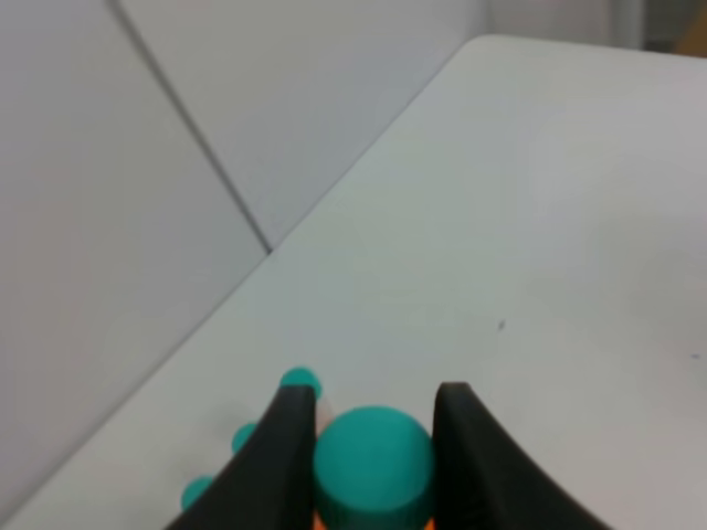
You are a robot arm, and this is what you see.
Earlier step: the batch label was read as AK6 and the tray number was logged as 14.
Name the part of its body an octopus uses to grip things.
An octopus grips things with the suckers on its arms.
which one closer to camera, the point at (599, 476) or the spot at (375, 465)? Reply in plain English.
Measured from the camera, the closer of the point at (599, 476) and the spot at (375, 465) is the spot at (375, 465).
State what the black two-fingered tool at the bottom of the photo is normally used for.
It is normally used for grasping and moving objects.
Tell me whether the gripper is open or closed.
The gripper looks closed around a round teal-topped object, with its fingers held apart by it.
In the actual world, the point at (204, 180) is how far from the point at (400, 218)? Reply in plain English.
The distance from the point at (204, 180) to the point at (400, 218) is 168 millimeters.
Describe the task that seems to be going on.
A teal-topped object seems to be getting picked up or put down near other teal-topped items on a white surface.
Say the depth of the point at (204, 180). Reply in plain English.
By my estimate, the point at (204, 180) is 520 millimeters from the camera.
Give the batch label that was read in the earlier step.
Batch label AK6
